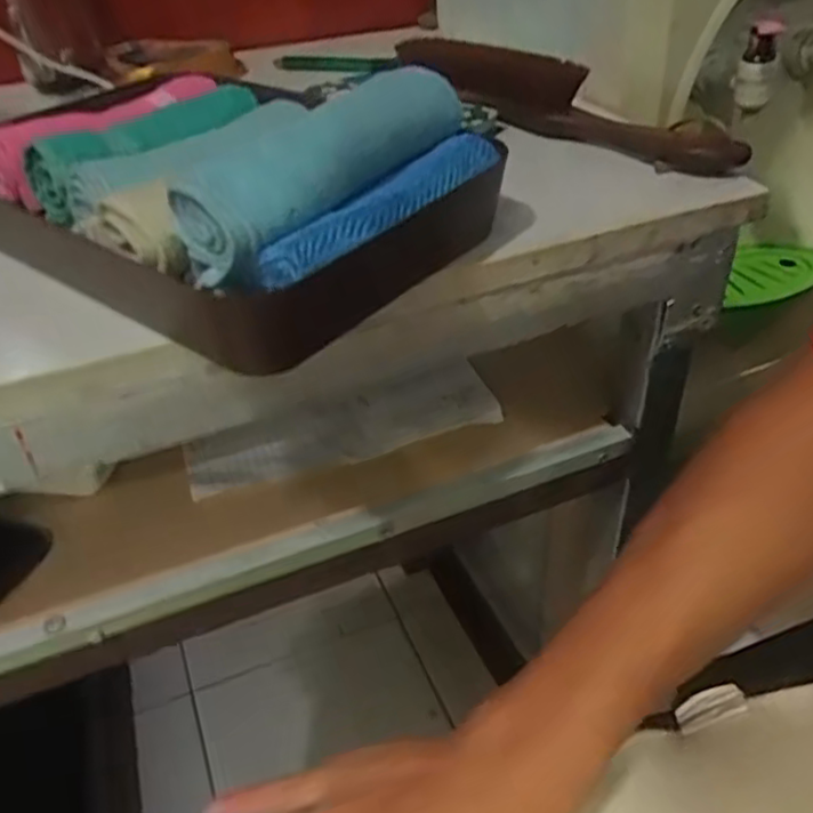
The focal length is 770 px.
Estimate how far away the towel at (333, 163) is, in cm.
34.0
